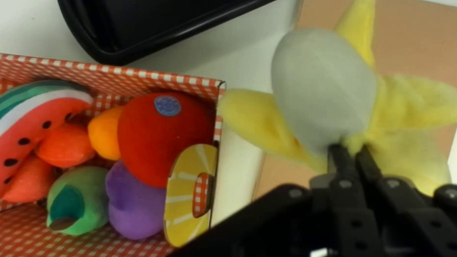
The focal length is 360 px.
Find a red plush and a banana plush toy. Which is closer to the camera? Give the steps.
Red plush: pixel (166, 118), depth ≈ 29.0 cm
Banana plush toy: pixel (336, 104), depth ≈ 14.6 cm
Comparison: 14.6 < 29.0
Closer: banana plush toy
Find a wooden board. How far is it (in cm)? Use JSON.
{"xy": [427, 33], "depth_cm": 34.5}
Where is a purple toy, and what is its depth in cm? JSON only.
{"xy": [135, 199], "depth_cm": 32.1}
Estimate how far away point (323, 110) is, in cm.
14.8
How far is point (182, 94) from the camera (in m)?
0.313
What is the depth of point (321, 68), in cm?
14.4
